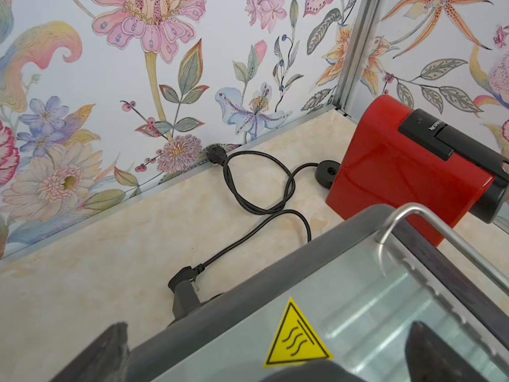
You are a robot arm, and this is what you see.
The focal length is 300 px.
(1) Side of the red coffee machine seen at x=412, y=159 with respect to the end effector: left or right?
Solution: right
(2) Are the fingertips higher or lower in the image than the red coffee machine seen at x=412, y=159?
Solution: lower
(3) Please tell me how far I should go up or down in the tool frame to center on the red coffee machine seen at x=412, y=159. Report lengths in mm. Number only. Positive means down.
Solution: 84
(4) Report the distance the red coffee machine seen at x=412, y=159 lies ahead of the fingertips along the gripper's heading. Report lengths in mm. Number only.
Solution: 309
